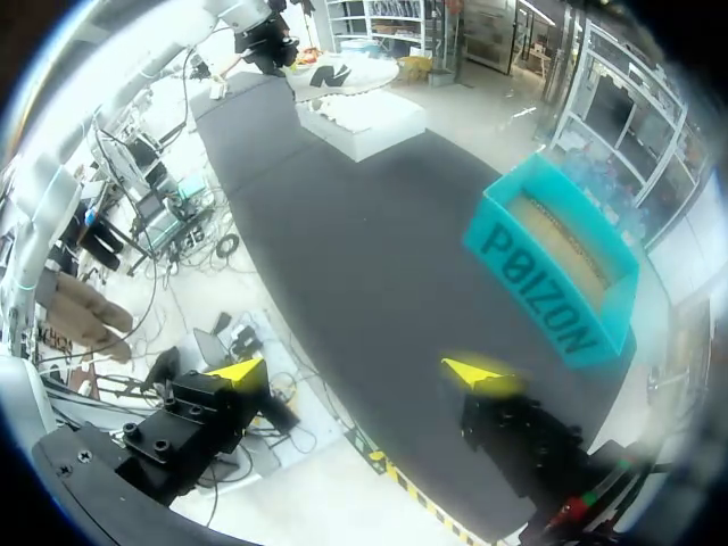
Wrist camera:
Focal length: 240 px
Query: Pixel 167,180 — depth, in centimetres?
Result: 166.5
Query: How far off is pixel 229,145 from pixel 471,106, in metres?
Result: 2.835
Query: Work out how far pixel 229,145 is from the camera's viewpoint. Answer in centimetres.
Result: 82.3
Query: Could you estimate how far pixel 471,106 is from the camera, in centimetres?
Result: 216.7
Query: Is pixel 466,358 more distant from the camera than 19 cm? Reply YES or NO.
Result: YES
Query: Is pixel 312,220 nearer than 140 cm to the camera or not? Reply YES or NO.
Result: YES
